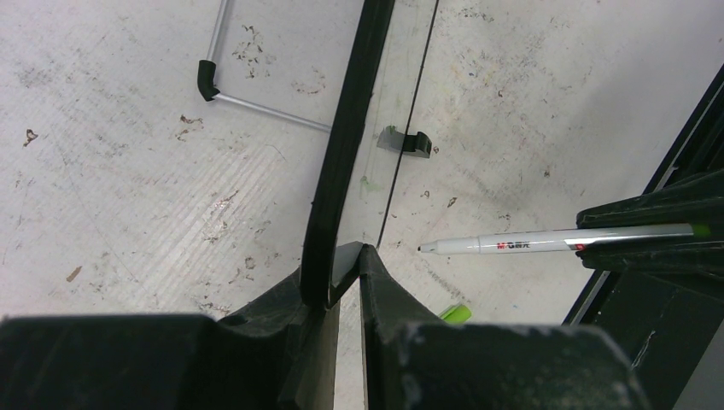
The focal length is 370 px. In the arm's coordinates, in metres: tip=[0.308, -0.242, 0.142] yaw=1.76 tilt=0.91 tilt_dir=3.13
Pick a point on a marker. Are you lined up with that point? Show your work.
Marker: pixel (569, 239)
Spot straight below the gripper: (312, 231)
Offset right in the image ≈ 0.105 m
Offset up in the image ≈ 0.003 m
Image right, in the arm's axes = (cos(yaw), sin(yaw)) = (cos(1.76), sin(1.76)) = (-0.188, 0.982)
Image up, in the arm's axes = (-sin(yaw), cos(yaw)) = (-0.982, -0.188)
Move = offset right · image right + offset up · image up = 0.105 · (-0.188, 0.982) + 0.003 · (-0.982, -0.188) = (-0.023, 0.103) m
New position = tip + move = (0.308, -0.242) + (-0.023, 0.103) = (0.285, -0.139) m
Length of the move = √((-0.023)² + 0.103²) = 0.106 m
Lined up (within 0.02 m)? 0.106 ≥ 0.02, so no
